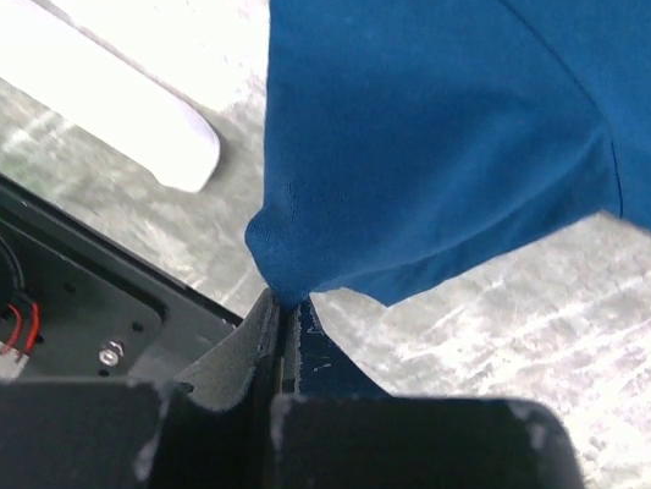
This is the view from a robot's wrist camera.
Operator: is the point at (54, 20) closer than 0.4 metres to the camera
Reply YES or NO.
Robot: YES
Operator: I want to know how far the point at (617, 263) is from the point at (426, 149).
Robot: 0.125 metres
Operator: Report the depth value at the point at (583, 155).
Robot: 0.228 metres
Operator: 0.4 metres — is the point at (81, 153) closer than that to the camera? Reply YES or NO.
Robot: YES
